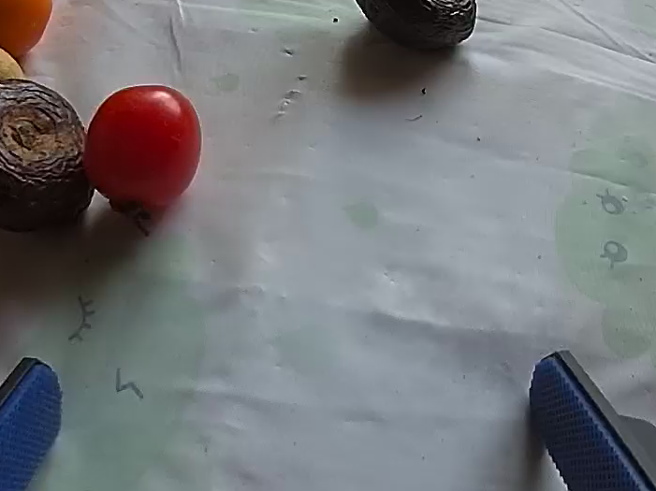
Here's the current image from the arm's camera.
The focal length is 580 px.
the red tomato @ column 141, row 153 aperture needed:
26mm
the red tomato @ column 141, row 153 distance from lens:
123mm
